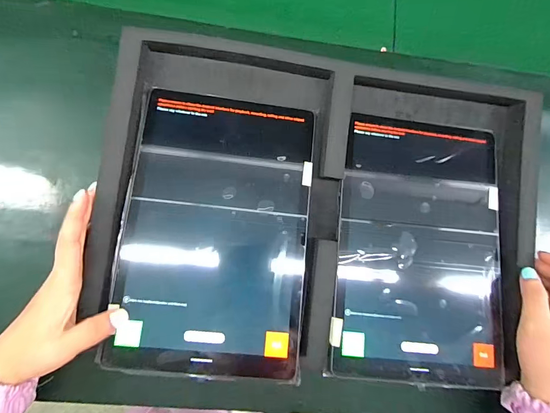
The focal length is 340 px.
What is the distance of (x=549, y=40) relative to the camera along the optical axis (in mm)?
708

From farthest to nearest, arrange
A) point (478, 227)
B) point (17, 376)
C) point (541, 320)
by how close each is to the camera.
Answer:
1. point (478, 227)
2. point (541, 320)
3. point (17, 376)

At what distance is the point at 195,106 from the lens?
0.323 metres

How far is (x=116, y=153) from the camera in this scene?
295 mm

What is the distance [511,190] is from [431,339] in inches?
6.80

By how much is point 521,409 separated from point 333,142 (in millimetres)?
295

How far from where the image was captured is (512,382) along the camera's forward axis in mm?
326

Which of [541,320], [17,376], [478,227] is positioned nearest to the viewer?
[17,376]

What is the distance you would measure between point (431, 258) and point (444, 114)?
0.158 metres

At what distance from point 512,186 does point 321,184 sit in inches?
7.87

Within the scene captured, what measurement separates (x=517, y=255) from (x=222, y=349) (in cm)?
30.2

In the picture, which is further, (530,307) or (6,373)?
(530,307)

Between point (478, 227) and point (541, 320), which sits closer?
point (541, 320)

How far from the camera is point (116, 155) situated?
296mm

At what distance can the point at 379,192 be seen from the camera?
0.340 metres

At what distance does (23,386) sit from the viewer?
0.266 metres

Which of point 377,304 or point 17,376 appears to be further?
point 377,304

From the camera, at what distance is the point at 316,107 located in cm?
34.3

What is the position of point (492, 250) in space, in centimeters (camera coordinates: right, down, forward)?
(21.9, 4.3, 34.6)

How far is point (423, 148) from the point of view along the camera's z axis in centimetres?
35.0

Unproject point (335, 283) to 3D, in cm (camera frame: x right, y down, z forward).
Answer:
(5.7, 7.1, 32.0)

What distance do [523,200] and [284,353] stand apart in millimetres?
284

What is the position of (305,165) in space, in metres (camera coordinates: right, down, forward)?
(0.031, -0.042, 0.332)
